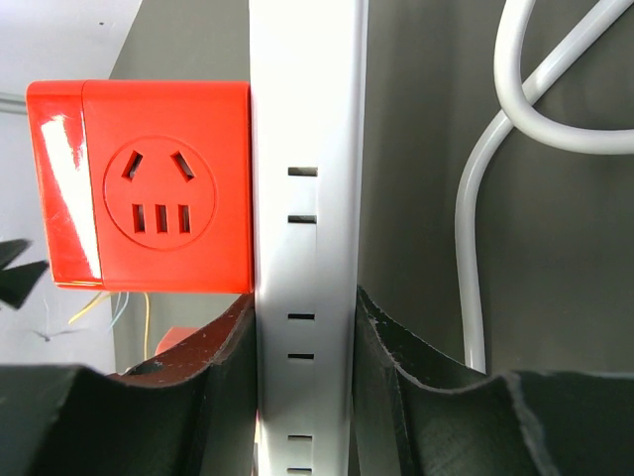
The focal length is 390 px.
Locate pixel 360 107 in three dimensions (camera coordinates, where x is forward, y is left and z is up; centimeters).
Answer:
(10.1, -1.1, 3.5)

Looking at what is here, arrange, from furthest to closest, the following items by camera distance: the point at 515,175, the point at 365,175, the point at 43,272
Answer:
the point at 43,272, the point at 365,175, the point at 515,175

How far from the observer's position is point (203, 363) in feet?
0.26

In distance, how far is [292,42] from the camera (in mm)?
95

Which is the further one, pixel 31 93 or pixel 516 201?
pixel 516 201

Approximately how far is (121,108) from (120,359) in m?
0.78

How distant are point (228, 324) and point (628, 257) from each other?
0.382 feet

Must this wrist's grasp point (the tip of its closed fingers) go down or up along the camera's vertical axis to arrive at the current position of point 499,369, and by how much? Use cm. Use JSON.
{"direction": "down", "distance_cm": 2.8}

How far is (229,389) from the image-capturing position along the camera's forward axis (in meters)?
0.08

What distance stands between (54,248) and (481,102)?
152 mm

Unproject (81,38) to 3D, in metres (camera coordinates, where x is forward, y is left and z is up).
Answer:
(0.586, 0.360, 0.310)

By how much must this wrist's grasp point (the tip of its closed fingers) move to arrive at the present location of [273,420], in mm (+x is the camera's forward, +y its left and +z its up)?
(-26, 10, -37)

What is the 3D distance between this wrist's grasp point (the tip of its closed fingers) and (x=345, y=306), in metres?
0.04

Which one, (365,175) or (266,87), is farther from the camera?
(365,175)

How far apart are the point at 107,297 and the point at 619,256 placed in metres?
0.93

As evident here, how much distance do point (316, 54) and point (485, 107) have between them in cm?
8.0

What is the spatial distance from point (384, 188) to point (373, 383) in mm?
115

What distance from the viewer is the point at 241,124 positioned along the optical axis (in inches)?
4.01

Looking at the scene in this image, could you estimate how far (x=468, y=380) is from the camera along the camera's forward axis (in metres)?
0.07

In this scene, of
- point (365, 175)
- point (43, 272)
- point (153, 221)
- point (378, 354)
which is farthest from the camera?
point (43, 272)

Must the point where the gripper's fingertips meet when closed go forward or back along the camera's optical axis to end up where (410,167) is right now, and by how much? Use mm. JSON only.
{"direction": "forward", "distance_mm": 25}

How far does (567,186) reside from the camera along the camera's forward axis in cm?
12.4

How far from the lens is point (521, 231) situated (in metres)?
0.14

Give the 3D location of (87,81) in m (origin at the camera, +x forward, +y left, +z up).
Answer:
(0.100, 0.060, 0.042)

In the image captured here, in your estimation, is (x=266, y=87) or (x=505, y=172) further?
(x=505, y=172)

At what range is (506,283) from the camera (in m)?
0.14

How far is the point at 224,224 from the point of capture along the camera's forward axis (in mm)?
108
